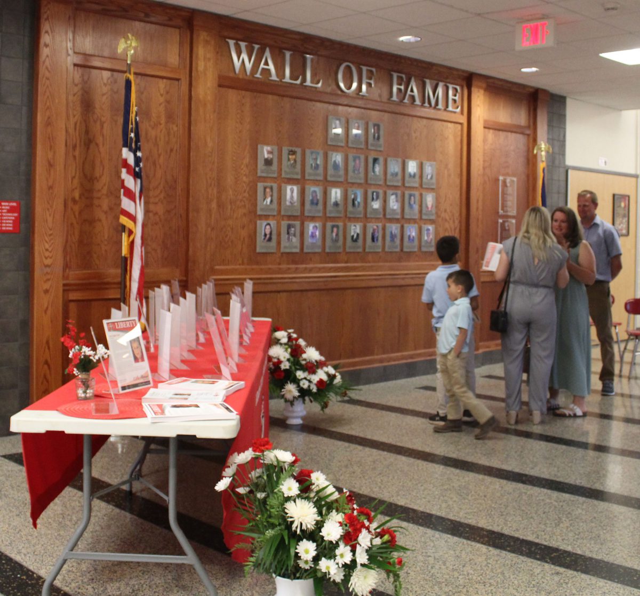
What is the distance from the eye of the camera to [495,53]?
8102 mm

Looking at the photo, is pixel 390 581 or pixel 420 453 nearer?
pixel 390 581

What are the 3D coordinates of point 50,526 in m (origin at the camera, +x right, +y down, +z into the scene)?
(-1.31, 1.11, 4.03)

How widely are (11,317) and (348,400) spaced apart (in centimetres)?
296

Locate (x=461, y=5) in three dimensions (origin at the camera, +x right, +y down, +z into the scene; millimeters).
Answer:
(1094, -2258, 6410)

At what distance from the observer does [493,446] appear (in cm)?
573

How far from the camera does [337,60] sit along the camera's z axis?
25.7 ft

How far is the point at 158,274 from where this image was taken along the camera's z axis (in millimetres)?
6543

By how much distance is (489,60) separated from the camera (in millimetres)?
8406

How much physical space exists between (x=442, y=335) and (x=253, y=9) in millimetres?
2969

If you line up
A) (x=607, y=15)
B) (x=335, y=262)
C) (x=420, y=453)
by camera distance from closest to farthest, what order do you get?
(x=420, y=453) < (x=607, y=15) < (x=335, y=262)

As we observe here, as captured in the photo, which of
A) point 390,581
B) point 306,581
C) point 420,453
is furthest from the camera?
point 420,453

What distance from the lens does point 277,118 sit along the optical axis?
7.34 meters

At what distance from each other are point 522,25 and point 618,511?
13.6 feet

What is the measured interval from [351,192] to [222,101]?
5.57ft

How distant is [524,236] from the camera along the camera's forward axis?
242 inches

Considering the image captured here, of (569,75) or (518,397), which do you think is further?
(569,75)

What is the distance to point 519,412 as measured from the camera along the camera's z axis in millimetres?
6668

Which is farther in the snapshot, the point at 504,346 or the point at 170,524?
the point at 504,346

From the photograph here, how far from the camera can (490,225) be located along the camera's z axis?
9680mm

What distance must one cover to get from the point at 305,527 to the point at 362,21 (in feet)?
17.0

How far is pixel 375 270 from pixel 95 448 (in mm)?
4812

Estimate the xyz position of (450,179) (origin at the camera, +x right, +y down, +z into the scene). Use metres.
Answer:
(1.43, -1.30, 9.11)
